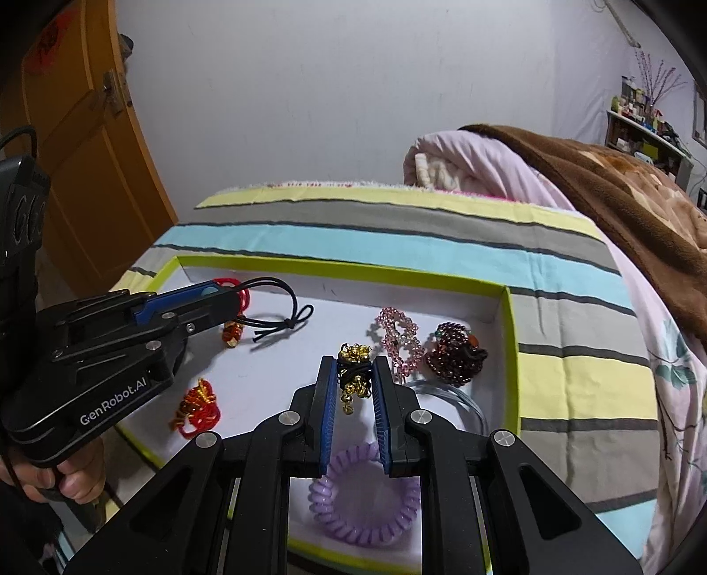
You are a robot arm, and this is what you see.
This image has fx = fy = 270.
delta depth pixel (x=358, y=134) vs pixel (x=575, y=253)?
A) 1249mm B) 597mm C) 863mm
C
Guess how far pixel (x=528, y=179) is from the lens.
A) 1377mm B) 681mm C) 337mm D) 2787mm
C
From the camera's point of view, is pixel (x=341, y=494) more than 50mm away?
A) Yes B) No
A
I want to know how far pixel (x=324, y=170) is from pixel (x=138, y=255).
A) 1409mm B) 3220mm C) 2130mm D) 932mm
D
